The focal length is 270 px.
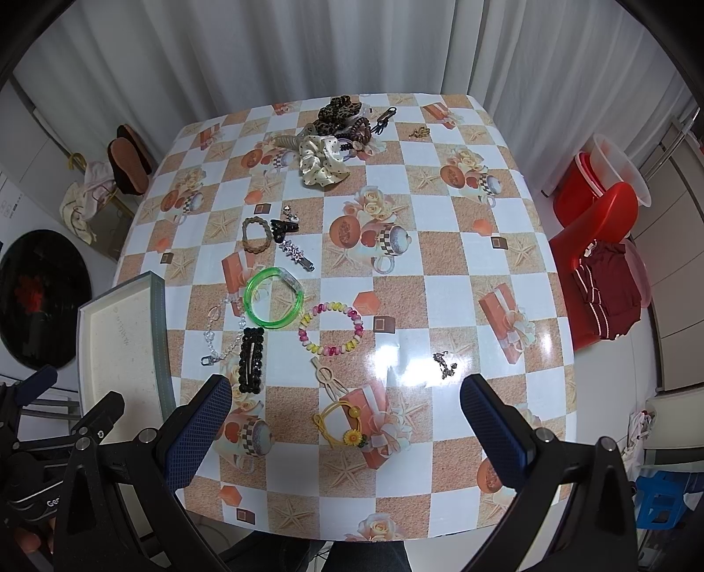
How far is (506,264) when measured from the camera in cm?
32.6

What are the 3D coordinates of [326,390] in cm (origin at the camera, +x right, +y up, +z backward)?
(-2.1, -10.2, -29.4)

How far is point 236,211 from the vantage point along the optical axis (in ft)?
1.274

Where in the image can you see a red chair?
[603,232]

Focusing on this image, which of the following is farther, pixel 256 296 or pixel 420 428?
pixel 256 296

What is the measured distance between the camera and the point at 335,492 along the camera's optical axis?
0.829 ft

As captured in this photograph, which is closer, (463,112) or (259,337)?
(259,337)

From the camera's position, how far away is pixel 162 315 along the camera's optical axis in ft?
1.074

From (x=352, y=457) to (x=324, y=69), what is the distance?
855 mm

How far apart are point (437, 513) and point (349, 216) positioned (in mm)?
406

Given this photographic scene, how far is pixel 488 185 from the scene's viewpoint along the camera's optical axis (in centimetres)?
37.1

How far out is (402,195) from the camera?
374mm

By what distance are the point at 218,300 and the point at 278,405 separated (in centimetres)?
16.3

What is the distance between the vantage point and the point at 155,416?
286 millimetres

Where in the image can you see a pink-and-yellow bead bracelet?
(330, 330)

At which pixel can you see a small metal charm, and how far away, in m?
(443, 364), 0.293 m

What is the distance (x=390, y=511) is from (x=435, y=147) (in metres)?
0.554

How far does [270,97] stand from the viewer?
662 mm

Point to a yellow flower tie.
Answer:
(341, 424)

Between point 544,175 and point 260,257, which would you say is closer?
point 260,257

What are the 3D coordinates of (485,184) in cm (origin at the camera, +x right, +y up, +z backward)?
(23.2, 19.1, -37.2)

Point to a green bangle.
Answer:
[273,303]

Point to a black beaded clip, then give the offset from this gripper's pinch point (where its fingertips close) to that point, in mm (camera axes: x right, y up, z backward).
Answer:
[250, 359], offset (-115, -35, -179)
